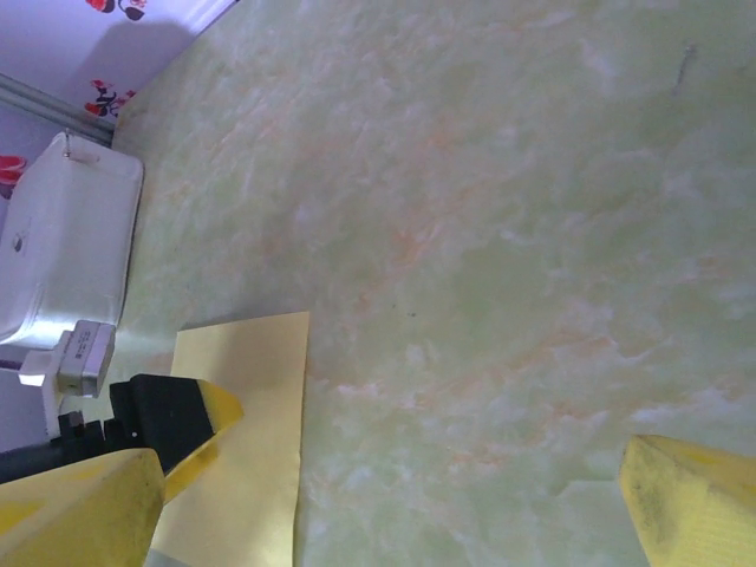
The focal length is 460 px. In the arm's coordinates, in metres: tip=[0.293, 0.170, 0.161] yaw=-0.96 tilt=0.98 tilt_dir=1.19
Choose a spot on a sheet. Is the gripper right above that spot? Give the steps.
Sheet: pixel (248, 437)
Where the gripper would land: (605, 448)
Error right in the image ≈ -0.258 m
Error up in the image ≈ 0.011 m
Image right, in the arm's axes = (cos(yaw), sin(yaw)) = (cos(-0.96), sin(-0.96)) = (0.574, -0.819)
Image up, in the arm's axes = (-sin(yaw), cos(yaw)) = (0.819, 0.574)
Move = error right × image right + error up × image up = -0.258 × (0.574, -0.819) + 0.011 × (0.819, 0.574) = (-0.139, 0.218) m
Target = tip + move = (0.293, 0.170) + (-0.139, 0.218) = (0.154, 0.388) m
Distance to move = √((-0.139)² + 0.218²) = 0.259 m
Lined up (within 0.02 m)? 0.259 ≥ 0.02, so no
